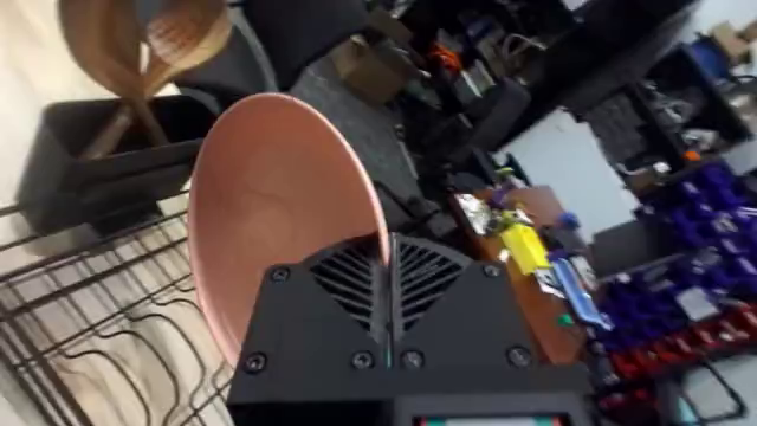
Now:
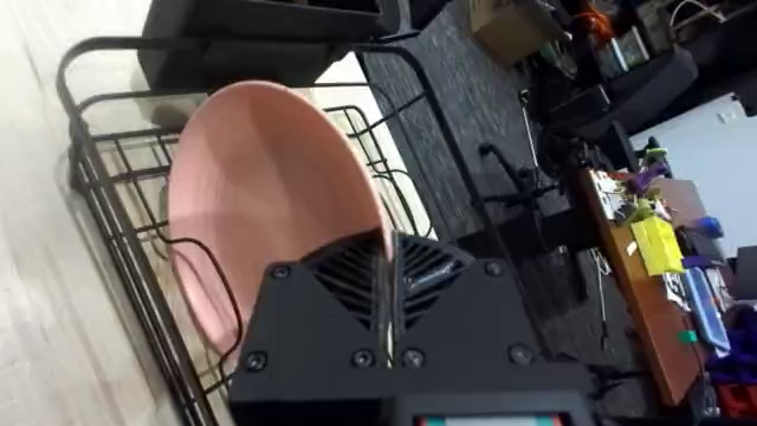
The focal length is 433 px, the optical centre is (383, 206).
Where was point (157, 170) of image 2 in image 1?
[49, 297]
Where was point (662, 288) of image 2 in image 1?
[536, 283]
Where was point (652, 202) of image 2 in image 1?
[514, 212]
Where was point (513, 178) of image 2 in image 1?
[403, 207]
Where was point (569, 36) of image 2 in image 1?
[426, 73]
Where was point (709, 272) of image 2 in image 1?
[573, 260]
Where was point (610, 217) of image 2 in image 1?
[481, 232]
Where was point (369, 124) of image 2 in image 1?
hidden
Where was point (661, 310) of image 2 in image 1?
[539, 302]
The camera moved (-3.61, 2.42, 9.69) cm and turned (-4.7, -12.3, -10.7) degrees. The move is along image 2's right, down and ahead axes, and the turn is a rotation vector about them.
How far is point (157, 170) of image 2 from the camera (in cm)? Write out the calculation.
Same point in image 1: (49, 297)
Lens distortion: small
Without the rotation = (49, 297) rotated by (4.7, 12.3, 10.7) degrees = (173, 205)
Disparity in y = 205 - 170 = 35 px
Pixels from centre = 205 - 206 = -1 px
Depth = (focal length * move down - pixels from centre * move ahead) / disparity = (433 * 2.42 - (-1) * 9.69) / 35 = (1047.86 - (-9.69)) / 35 = 1057.55 / 35 = 30.2 cm
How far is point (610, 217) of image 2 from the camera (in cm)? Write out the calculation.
Same point in image 1: (481, 232)
Lens distortion: small
Without the rotation = (481, 232) rotated by (4.7, 12.3, 10.7) degrees = (580, 225)
Disparity in x = 580 - 610 = -30 px
Pixels from centre = 580 - 383 = 197 px
Depth = (focal length * move right - pixels from centre * move ahead) / disparity = (433 * (-3.61) - 197 * 9.69) / (-30) = (-1563.13 - 1908.93) / (-30) = -3472.06 / (-30) = 115.7 cm
